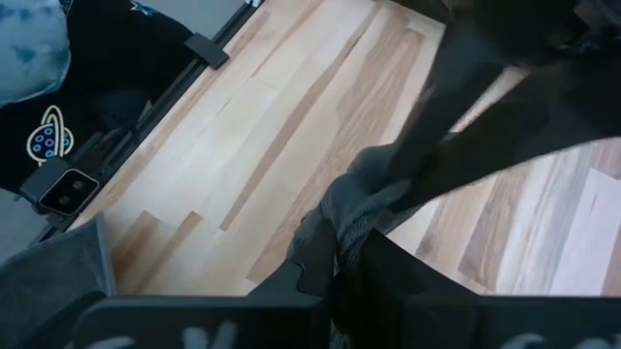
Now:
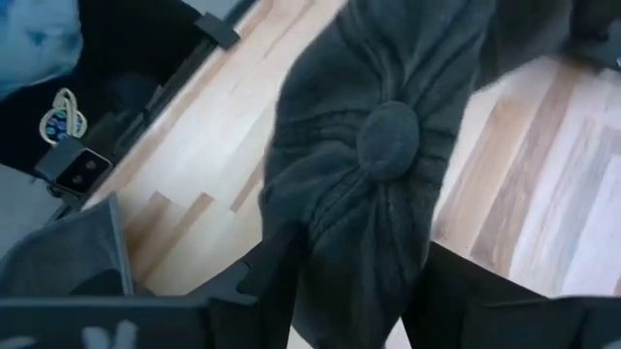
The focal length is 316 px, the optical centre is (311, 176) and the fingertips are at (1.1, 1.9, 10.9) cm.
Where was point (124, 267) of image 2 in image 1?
[111, 288]
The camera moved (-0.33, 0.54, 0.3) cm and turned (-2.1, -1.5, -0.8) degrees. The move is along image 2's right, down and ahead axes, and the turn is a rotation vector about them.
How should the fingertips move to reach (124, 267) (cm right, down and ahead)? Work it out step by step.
Match in image 1: (111, 288)
Lens distortion: small
With the camera's turn undone = (111, 288) rotated by (2.1, 1.5, 0.8) degrees = (123, 271)
Shift in y = 271 − 267 = 4 px, too small to triangulate
Depth ≈ 23.7 cm
Right of the camera = (x − centre x) × depth ÷ focal length = (124 − 311) × 23.7 ÷ 316 = -14.0 cm
Down from the camera = (y − centre y) × depth ÷ focal length = (267 − 176) × 23.7 ÷ 316 = 6.8 cm
Offset = (right, down, depth) − fingertips = (-14.0, 6.8, 23.7) − (1.1, 1.9, 10.9) = (-15.1, 4.9, 12.8) cm
Would the fingertips close on that exact spot? no
